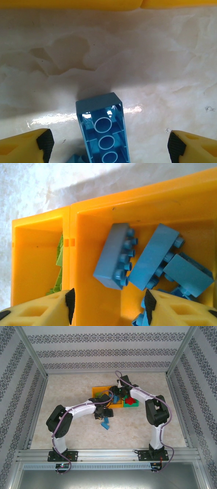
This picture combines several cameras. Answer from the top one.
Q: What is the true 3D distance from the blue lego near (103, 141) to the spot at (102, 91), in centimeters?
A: 3.8 centimeters
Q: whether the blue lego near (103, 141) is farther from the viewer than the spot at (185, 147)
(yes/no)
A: Yes
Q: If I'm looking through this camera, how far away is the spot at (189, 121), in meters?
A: 0.155 meters
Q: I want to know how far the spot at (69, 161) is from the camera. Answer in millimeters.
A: 127 millimeters
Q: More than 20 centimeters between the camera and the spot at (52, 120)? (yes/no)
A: No
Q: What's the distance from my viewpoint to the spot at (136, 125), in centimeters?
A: 13.8 centimeters
